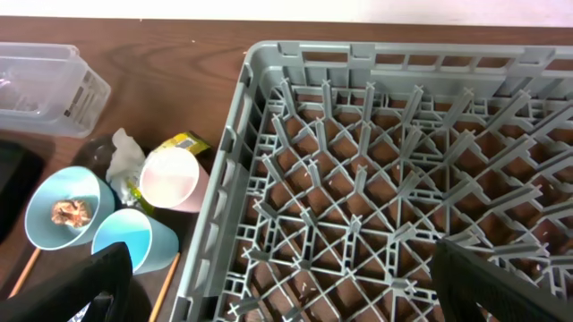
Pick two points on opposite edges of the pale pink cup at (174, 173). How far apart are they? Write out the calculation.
True size ~ 7.6 cm
Edge pixels: (169, 208), (179, 148)
Size in the image = sqrt((179 - 169)**2 + (208 - 148)**2) = 61 px
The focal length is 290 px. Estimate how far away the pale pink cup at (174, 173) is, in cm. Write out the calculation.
Distance = focal length * true size / size in the image = 290 * 7.6 / 61 = 36.1 cm
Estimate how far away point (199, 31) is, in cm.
56.5
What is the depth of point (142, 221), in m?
0.360
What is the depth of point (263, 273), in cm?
37.0
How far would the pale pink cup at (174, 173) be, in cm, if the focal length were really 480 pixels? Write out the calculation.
Distance = focal length * true size / size in the image = 480 * 7.6 / 61 = 59.8 cm
